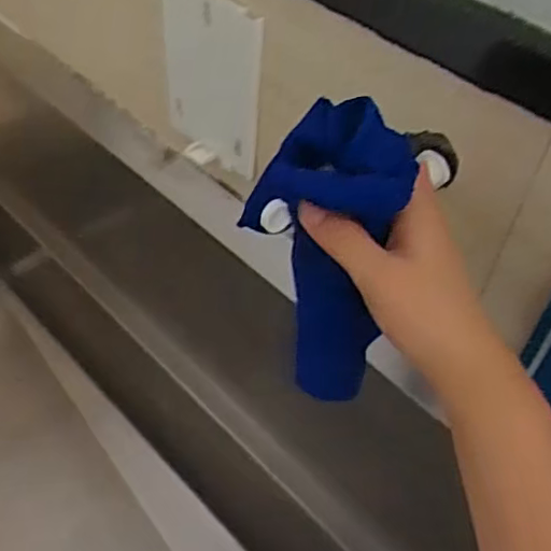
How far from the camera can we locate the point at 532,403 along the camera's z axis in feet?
1.066

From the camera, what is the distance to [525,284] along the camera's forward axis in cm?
42.2

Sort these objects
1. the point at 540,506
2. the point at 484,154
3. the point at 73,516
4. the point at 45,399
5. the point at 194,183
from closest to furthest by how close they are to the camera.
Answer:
the point at 540,506
the point at 484,154
the point at 194,183
the point at 73,516
the point at 45,399

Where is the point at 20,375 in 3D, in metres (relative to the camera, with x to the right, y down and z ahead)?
(-0.379, 0.148, 0.986)

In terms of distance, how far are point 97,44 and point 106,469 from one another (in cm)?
55.3

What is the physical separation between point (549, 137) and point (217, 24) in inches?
10.57

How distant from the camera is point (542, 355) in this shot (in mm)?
432

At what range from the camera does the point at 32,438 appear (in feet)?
3.028

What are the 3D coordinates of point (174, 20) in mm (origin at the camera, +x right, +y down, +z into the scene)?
(-82, -207, 545)

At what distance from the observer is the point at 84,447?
36.40 inches

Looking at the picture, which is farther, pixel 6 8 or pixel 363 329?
pixel 6 8

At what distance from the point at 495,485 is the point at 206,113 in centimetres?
38.8

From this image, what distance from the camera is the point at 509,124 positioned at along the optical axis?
1.276 ft

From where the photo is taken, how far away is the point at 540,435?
31.8 centimetres

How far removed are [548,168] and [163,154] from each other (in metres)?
0.389

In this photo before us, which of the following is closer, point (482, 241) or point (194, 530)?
point (482, 241)

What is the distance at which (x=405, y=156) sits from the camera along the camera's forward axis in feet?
1.084

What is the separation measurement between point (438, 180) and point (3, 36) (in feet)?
2.018

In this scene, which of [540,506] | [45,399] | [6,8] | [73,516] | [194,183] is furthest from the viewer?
[45,399]

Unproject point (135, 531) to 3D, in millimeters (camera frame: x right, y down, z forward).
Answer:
(-184, 335, 864)

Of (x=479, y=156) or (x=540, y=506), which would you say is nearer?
(x=540, y=506)

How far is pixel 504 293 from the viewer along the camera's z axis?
0.437m

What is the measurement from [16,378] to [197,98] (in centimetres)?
59.9
